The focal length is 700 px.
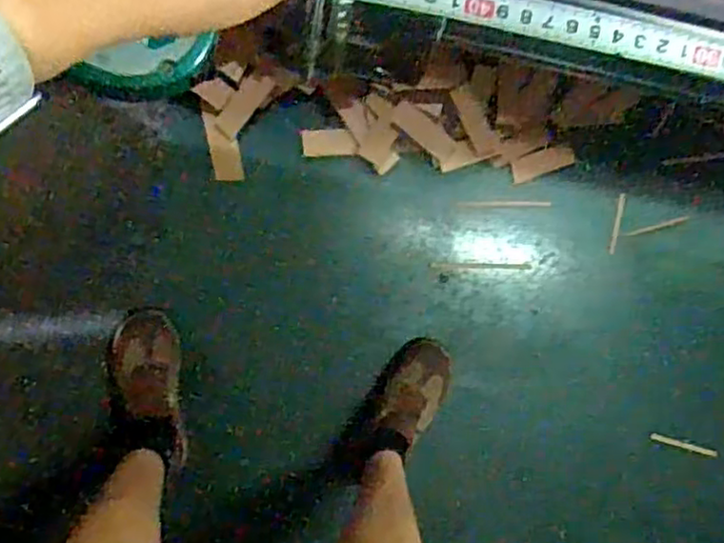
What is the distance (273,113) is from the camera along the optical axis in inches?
43.03

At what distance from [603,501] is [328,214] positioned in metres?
0.596

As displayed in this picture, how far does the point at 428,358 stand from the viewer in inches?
43.51

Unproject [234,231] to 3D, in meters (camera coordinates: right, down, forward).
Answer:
(-0.201, -0.063, 1.124)

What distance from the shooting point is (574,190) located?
3.760 ft

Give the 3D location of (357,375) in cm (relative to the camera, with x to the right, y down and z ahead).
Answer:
(-0.7, 16.7, 112.8)

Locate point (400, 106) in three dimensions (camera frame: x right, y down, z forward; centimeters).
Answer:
(6.0, -25.5, 108.5)

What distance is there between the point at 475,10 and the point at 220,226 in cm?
87.5

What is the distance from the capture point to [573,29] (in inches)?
11.35

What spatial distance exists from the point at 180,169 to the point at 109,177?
0.337ft

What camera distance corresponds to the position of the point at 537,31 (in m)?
0.288

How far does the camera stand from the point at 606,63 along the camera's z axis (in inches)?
42.23

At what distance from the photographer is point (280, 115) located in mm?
1096

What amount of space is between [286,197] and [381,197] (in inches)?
6.00

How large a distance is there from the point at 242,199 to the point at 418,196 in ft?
0.922

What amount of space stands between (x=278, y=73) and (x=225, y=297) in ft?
1.175

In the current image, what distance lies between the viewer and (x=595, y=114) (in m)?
1.108

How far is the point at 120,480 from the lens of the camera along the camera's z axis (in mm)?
933
